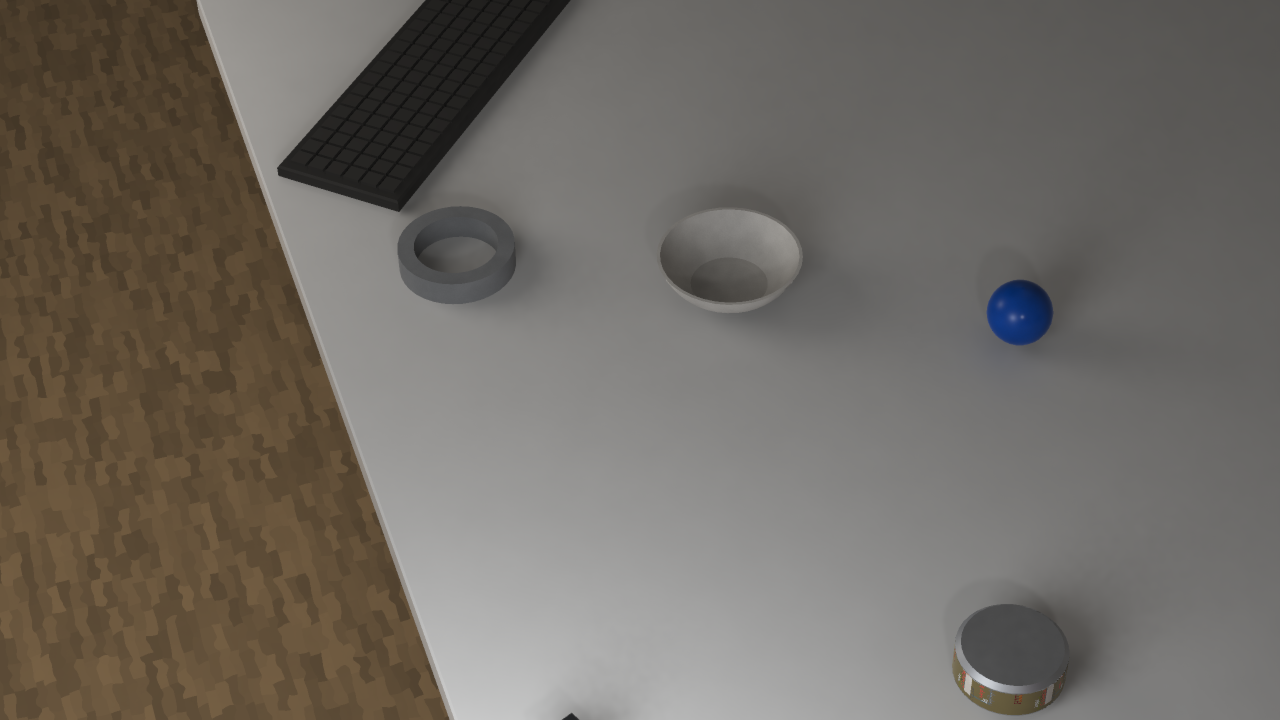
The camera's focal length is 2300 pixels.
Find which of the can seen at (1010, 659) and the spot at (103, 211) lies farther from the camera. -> The spot at (103, 211)
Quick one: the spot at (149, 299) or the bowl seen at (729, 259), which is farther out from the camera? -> The spot at (149, 299)
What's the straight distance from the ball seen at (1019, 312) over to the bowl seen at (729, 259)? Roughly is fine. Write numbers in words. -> One foot
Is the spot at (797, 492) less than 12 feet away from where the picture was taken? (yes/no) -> Yes
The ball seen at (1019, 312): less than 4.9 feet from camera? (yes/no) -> No
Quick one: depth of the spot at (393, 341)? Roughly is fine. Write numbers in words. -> Seven feet
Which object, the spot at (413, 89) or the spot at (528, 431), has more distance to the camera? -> The spot at (413, 89)
